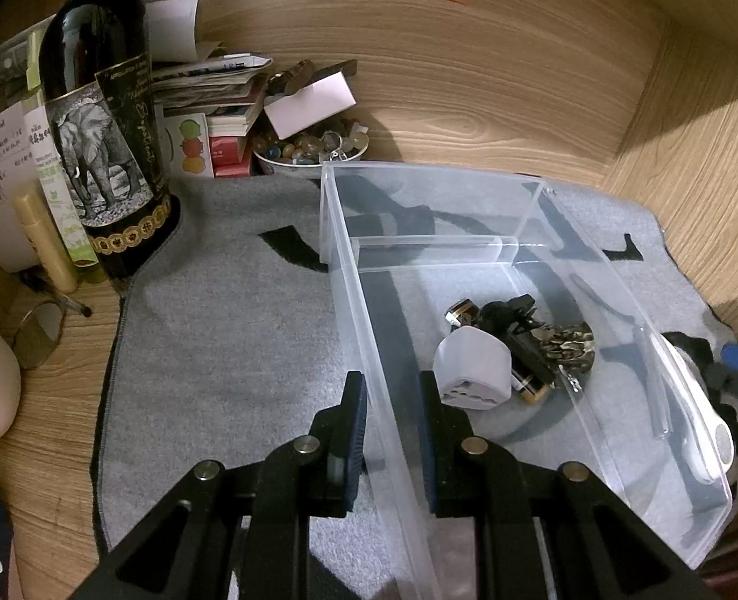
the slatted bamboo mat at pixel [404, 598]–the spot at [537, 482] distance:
can't see any slatted bamboo mat
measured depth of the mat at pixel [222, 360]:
7 in
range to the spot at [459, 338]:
6 in
